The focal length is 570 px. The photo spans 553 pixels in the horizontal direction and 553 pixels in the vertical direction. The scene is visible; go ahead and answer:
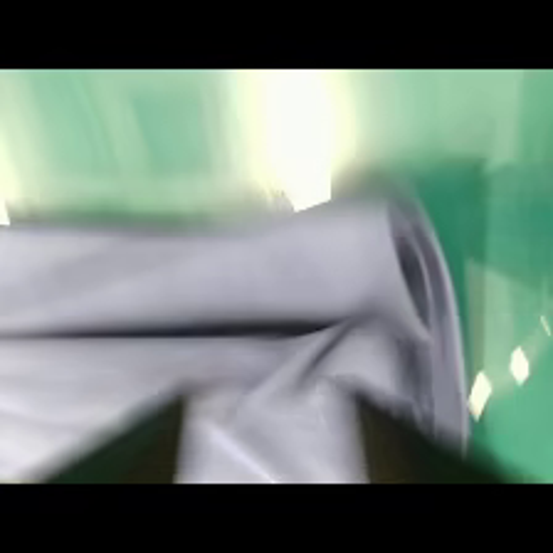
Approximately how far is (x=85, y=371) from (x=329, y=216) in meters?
0.159

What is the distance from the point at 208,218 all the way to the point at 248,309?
0.133 ft

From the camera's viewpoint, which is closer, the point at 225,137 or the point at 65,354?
the point at 225,137

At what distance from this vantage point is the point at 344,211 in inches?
7.77

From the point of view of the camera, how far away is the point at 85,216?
0.253 metres

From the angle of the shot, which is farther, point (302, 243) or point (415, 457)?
point (302, 243)

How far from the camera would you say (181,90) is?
0.674 feet

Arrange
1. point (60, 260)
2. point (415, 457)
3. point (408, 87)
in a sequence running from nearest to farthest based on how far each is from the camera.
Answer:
1. point (415, 457)
2. point (408, 87)
3. point (60, 260)

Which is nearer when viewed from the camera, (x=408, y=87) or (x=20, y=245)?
(x=408, y=87)

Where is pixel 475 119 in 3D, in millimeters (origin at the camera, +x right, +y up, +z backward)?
(71, 57, -172)

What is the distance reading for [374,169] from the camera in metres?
0.190

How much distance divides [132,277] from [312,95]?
11.3 centimetres

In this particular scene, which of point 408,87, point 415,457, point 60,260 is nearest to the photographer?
point 415,457

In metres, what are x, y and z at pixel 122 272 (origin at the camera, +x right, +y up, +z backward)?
(-0.053, 0.016, -0.257)

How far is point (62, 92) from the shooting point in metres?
0.230

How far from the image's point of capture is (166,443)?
0.121 metres

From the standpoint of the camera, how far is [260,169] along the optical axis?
0.681ft

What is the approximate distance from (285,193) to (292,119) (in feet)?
0.085

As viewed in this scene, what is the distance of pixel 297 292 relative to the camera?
0.219 meters

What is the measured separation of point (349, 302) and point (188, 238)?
70 millimetres

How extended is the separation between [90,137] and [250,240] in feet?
0.261

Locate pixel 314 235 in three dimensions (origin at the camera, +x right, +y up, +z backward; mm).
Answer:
(27, 26, -206)

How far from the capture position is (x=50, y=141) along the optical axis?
24.1 centimetres
